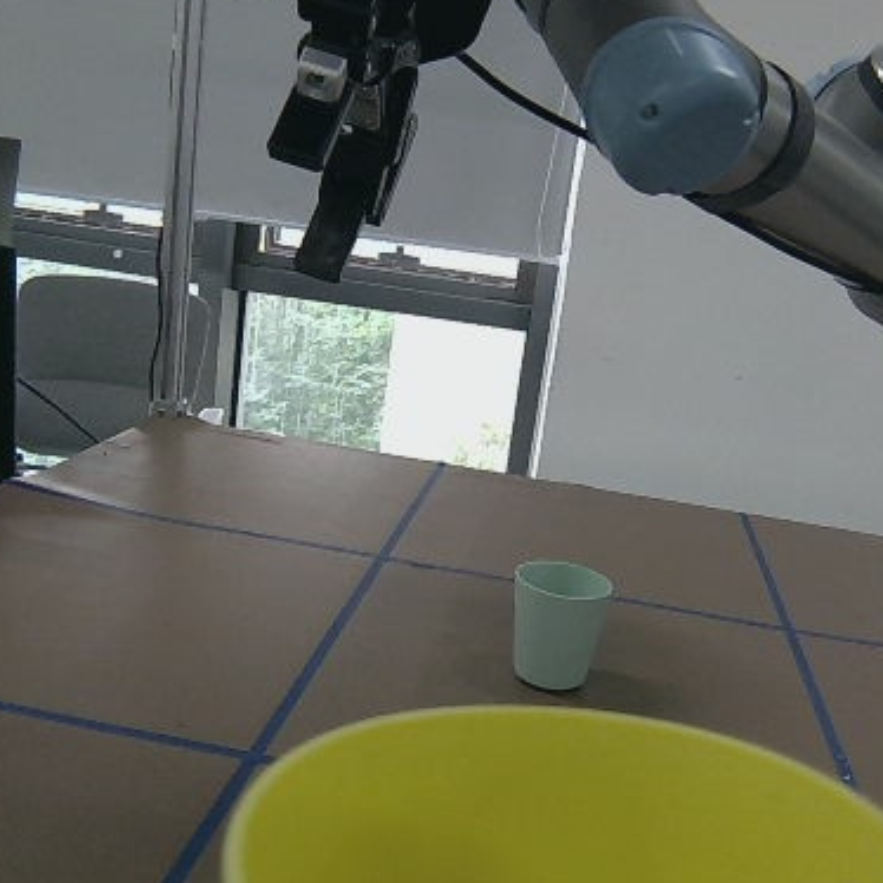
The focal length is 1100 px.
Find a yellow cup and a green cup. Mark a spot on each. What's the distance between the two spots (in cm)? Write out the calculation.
Yellow cup: pixel (452, 862), depth ≈ 14.3 cm
Green cup: pixel (563, 598), depth ≈ 81.8 cm
Gap across the image ≈ 9.5 cm
Depth gap = 81.8 - 14.3 = 67.5 cm
Total distance = √(gap across the image² + depth gap²) = √(9.5² + 67.5²) = 68.2 cm
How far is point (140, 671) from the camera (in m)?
0.78
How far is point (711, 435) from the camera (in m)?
2.65
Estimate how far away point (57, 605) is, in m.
0.87
